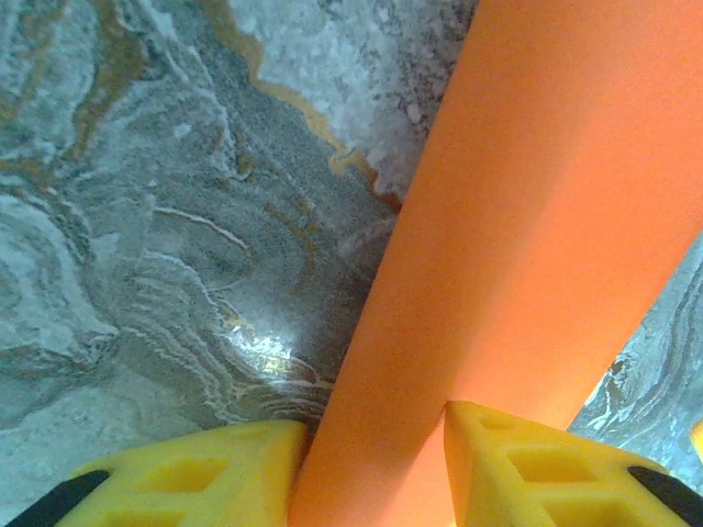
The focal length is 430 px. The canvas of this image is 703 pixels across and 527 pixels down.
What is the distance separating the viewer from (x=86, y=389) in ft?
0.22

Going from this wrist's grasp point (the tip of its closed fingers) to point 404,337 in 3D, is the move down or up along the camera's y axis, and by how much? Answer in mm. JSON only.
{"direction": "up", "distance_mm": 21}

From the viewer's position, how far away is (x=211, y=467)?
70mm

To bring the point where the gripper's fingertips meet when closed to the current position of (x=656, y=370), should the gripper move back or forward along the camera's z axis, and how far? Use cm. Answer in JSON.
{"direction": "forward", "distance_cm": 4.6}

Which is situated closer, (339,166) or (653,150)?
(339,166)

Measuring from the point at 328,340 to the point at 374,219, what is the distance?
0.082 ft

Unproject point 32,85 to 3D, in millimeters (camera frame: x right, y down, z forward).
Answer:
(-36, -20, 47)

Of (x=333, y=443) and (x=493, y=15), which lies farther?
(x=333, y=443)

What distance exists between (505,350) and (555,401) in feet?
0.12

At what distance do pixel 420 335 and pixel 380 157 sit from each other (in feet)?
0.11

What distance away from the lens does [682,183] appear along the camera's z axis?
0.323 feet

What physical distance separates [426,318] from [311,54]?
0.05 metres

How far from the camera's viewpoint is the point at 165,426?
7.6 cm

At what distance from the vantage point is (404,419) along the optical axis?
89mm

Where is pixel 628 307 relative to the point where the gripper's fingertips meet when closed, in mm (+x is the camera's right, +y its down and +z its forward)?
(71, -23, 21)

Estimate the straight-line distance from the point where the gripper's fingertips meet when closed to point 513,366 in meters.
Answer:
0.04

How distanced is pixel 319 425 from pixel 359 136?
60 mm

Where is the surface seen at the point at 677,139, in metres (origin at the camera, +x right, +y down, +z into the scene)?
(0.068, -0.026, 0.091)

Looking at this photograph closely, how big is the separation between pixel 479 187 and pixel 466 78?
0.67 inches

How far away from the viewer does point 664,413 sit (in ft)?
0.52

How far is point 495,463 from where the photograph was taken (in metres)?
0.06

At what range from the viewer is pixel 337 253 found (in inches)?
2.85

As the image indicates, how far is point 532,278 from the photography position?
9.1 centimetres

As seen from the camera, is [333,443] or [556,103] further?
[333,443]

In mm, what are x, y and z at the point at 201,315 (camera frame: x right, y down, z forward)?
(-25, 8, 68)
